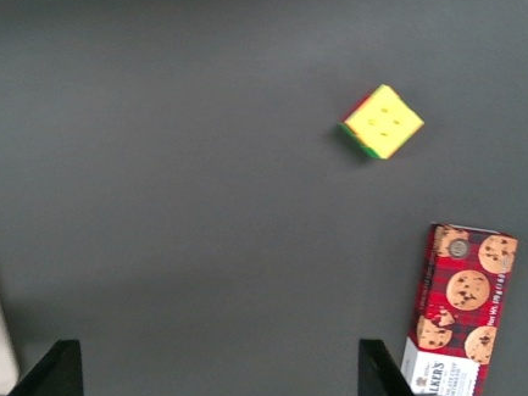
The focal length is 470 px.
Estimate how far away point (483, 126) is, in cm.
54.2
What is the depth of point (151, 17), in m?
0.533
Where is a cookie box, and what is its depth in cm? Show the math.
Pixel: (467, 268)
Opposite edges: (438, 394), (475, 229)
Size in pixels = sqrt((475 - 438)^2 + (394 - 229)^2) = 169 px
True size ≈ 19.8 cm
Depth = focal length * true size / size in pixels = 470 * 19.8 / 169 = 55.1 cm
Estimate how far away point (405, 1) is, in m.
0.526
